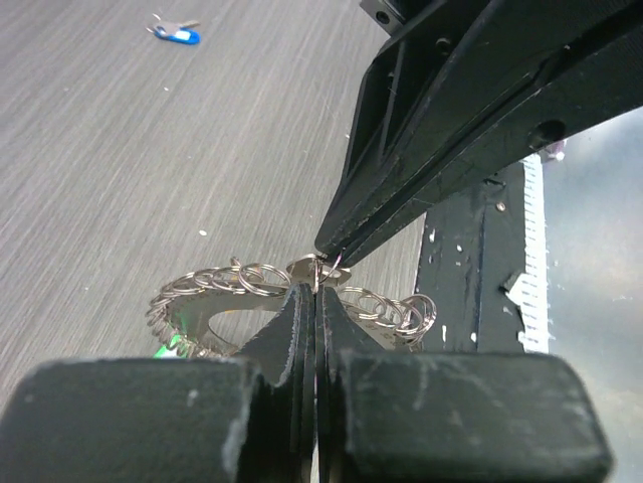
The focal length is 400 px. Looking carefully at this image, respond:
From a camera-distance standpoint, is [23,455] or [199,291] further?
[199,291]

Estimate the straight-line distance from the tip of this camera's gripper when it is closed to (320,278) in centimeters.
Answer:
0.7

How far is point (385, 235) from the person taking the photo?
13.5 centimetres

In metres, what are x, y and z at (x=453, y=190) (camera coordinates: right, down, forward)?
(0.041, -0.017, 0.123)

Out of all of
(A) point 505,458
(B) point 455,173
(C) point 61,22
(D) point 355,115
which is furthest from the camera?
(C) point 61,22

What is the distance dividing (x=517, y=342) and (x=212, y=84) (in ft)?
1.276

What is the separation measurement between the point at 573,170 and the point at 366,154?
42.0 cm

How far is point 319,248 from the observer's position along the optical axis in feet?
0.476

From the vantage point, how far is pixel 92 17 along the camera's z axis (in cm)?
42.5

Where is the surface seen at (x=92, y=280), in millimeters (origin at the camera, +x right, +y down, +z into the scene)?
(-174, 28, 297)

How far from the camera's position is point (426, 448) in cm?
3.0

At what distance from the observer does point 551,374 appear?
0.034 m

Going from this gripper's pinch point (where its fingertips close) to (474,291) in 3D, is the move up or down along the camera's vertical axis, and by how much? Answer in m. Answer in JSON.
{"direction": "down", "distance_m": 0.025}

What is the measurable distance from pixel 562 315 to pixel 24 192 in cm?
48.0

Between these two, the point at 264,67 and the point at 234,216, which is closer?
the point at 234,216

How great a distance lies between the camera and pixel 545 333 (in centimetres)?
35.0

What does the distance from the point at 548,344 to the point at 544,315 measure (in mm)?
27

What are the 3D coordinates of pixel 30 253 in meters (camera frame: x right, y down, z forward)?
(-0.222, 0.007, 0.297)

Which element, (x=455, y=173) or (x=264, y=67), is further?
(x=264, y=67)

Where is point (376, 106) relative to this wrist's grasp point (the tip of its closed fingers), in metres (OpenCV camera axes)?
(0.025, -0.072, 0.006)

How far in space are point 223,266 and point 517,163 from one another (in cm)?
34.4

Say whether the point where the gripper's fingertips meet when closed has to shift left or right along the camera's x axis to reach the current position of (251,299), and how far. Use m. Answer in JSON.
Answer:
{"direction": "left", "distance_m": 0.026}

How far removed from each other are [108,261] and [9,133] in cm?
15.7

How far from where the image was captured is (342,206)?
143 mm

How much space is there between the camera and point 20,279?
287mm

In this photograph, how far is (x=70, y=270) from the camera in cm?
29.7

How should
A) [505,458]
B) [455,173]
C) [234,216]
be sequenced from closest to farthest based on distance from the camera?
1. [505,458]
2. [455,173]
3. [234,216]
